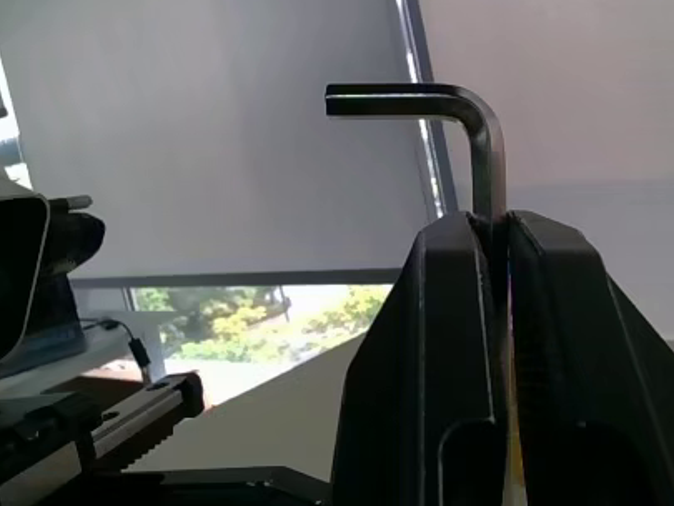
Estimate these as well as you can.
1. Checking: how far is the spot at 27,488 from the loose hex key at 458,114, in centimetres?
Approximately 10.2 cm
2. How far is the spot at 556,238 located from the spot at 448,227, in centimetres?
Approximately 1.6 cm
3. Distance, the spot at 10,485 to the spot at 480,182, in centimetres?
Approximately 9.9 cm
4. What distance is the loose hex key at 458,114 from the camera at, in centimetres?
Approximately 10.2 cm
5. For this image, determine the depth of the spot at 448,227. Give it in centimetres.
Approximately 9.1 cm
